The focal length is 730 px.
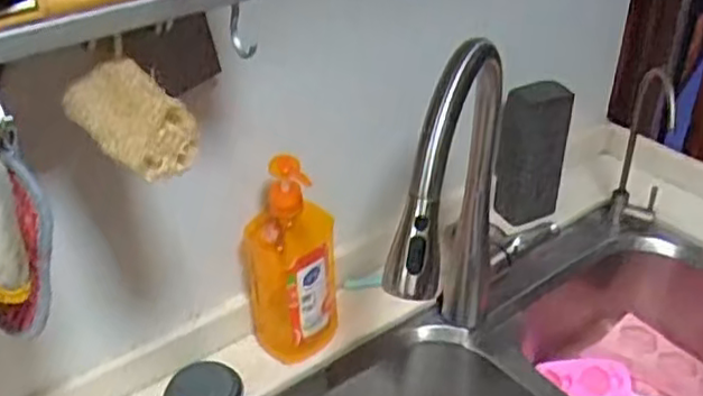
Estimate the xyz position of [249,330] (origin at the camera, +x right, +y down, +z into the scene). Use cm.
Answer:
(-12.2, 15.8, 87.4)

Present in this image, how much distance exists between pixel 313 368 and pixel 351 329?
76 mm

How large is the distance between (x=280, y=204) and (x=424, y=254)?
234mm

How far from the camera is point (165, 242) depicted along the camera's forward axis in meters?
0.809

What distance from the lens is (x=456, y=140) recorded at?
0.962 m

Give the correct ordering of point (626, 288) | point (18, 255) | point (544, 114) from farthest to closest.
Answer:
point (626, 288), point (544, 114), point (18, 255)

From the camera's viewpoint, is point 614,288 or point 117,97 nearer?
point 117,97

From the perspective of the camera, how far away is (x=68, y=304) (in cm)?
77.0

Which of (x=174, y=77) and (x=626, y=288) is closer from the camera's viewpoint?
(x=174, y=77)

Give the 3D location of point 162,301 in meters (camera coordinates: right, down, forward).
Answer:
(-0.210, 0.114, 0.812)

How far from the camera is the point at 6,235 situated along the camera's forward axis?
1.532 ft

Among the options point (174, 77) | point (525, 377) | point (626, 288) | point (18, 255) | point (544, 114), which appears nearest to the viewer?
point (18, 255)

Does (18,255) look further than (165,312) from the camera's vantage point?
No

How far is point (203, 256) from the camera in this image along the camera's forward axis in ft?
2.788

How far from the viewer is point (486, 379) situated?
971mm

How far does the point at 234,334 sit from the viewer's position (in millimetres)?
864

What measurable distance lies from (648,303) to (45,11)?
957 mm

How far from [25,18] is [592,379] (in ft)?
2.801

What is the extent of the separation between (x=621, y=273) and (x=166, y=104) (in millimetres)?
852

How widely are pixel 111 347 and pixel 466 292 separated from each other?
0.476m

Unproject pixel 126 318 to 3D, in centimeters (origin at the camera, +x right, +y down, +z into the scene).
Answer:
(-24.6, 13.1, 79.8)

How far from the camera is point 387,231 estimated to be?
108.7 cm

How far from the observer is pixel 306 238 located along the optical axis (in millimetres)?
852
